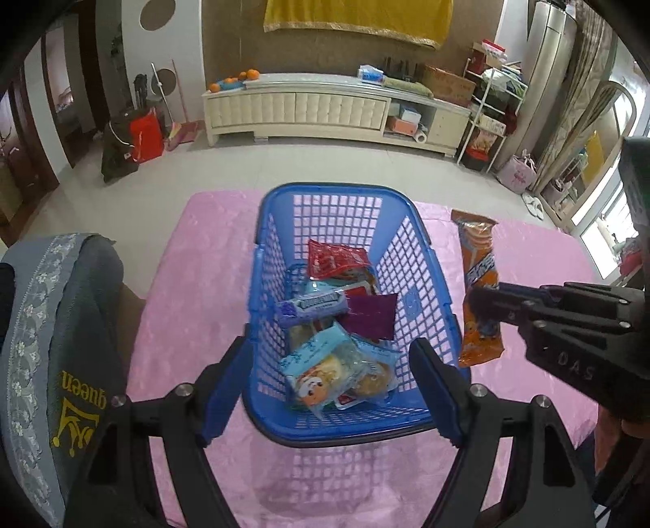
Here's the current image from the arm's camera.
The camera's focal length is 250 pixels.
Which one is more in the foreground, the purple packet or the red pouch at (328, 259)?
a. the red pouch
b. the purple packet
b
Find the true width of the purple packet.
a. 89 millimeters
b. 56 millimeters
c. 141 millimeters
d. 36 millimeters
b
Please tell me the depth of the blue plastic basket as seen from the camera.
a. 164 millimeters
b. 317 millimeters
b
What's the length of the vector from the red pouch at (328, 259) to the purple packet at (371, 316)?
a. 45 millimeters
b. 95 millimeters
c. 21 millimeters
b
